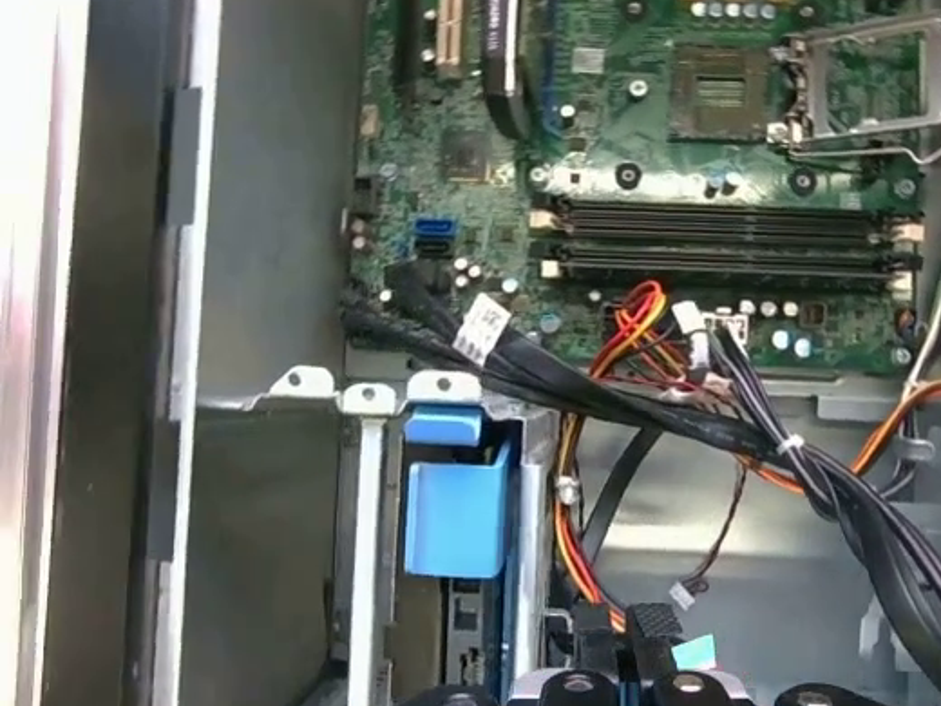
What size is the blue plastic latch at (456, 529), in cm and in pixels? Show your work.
Real size ≈ 2.6 cm
Opposite edges: (455, 576), (458, 464)
Size in the image = √((458 − 455)² + (576 − 464)²) = 112 px
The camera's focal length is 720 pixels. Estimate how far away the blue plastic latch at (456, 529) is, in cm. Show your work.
Depth = focal length × real size ÷ size in the image = 720 × 2.6 ÷ 112 = 16.7 cm
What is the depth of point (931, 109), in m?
0.283
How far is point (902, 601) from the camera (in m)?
0.202
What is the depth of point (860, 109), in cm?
30.6
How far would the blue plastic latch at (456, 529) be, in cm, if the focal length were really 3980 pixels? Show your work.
Depth = focal length × real size ÷ size in the image = 3980 × 2.6 ÷ 112 = 92.4 cm
